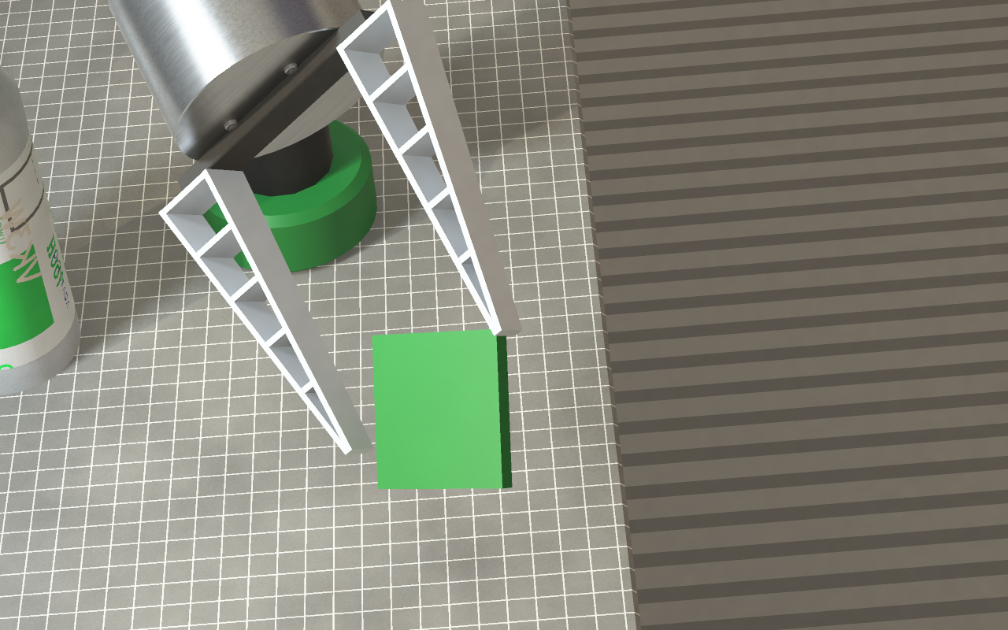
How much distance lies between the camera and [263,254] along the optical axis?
88.3 centimetres

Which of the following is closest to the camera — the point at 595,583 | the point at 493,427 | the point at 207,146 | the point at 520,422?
the point at 493,427

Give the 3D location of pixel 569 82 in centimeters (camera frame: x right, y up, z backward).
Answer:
(3.3, 11.6, -121.4)

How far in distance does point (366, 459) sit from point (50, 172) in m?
0.260

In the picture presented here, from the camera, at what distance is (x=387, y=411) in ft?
2.782

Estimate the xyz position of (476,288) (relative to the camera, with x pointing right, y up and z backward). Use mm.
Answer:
(-9, 9, -822)

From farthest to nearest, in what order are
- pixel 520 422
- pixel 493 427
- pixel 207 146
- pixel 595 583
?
pixel 520 422 → pixel 595 583 → pixel 207 146 → pixel 493 427

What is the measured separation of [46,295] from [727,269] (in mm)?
1297

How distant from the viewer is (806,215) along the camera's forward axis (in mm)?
2338

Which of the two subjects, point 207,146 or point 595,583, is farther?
point 595,583

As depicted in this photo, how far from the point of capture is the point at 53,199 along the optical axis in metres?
1.175

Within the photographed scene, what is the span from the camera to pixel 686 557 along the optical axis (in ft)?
6.677

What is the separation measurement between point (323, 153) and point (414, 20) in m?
0.273

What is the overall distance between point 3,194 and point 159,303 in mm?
124

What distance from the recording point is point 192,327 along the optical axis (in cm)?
110.2

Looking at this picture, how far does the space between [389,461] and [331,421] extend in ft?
0.093

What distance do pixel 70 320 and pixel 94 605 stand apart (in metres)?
0.154

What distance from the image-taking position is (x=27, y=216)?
1.030 m

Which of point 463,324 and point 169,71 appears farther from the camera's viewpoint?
point 463,324

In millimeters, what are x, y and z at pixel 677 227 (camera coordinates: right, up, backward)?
(167, 84, -2338)

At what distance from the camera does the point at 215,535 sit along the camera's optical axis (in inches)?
39.73

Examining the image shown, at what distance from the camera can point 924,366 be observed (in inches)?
85.80
